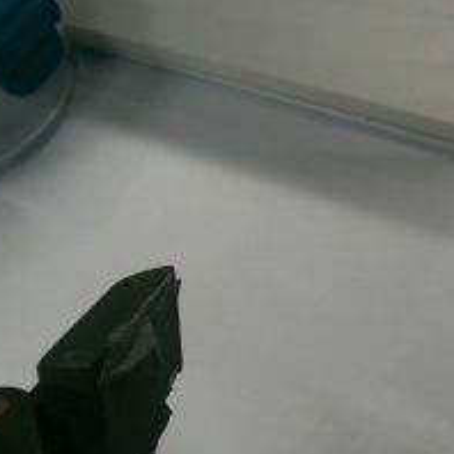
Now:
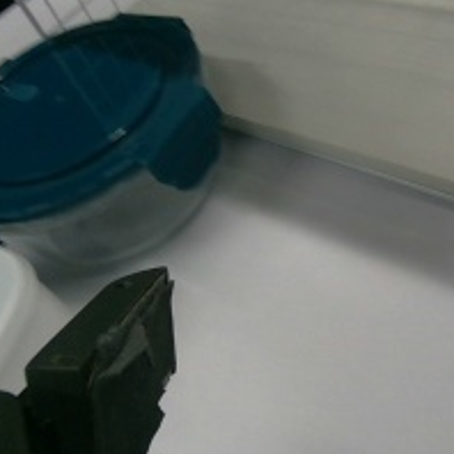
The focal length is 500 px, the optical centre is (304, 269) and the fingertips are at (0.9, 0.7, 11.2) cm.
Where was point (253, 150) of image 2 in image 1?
[116, 69]
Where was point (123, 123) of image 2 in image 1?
out of view
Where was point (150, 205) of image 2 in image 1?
out of view
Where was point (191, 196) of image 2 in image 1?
[36, 110]
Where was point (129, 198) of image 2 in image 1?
out of view
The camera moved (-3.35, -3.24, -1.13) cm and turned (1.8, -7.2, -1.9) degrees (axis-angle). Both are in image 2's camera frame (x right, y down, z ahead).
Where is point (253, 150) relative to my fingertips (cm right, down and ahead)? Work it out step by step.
In image 1: (116, 69)
Lens distortion: small
With the camera's turn undone = (116, 69) rotated by (-1.8, 7.2, 1.9) degrees = (193, 89)
Parallax in y = 89 - 150 = -61 px
Pixels from centre = 89 - 269 = -180 px
Depth = (focal length * move down - pixels from centre * move ahead) / parallax = (500 * (-3.24) - (-180) * (-1.13)) / (-61) = (-1620 - 203.4) / (-61) = -1823.4 / (-61) = 29.9 cm
Right of the camera = (x - centre x) * depth / focal length = (253 - 304) * 29.9 / 500 = -3.0 cm
Down from the camera = (y - centre y) * depth / focal length = (150 - 269) * 29.9 / 500 = -7.1 cm
Offset = (right, down, depth) - fingertips = (-3.0, -7.1, 29.9) - (0.9, 0.7, 11.2) = (-3.9, -7.8, 18.7) cm
Would closing now pinch that exact spot? no
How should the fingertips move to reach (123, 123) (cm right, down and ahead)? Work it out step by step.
In image 1: out of view, so can't triangulate
Depth by eye ~ 22.8 cm
Right of the camera = (x - centre x) * depth / focal length = (123 - 304) * 22.8 / 500 = -8.3 cm
Down from the camera = (y - centre y) * depth / focal length = (123 - 269) * 22.8 / 500 = -6.7 cm
Offset = (right, down, depth) - fingertips = (-8.3, -6.7, 22.8) - (0.9, 0.7, 11.2) = (-9.2, -7.4, 11.6) cm
Would closing now pinch that exact spot? no
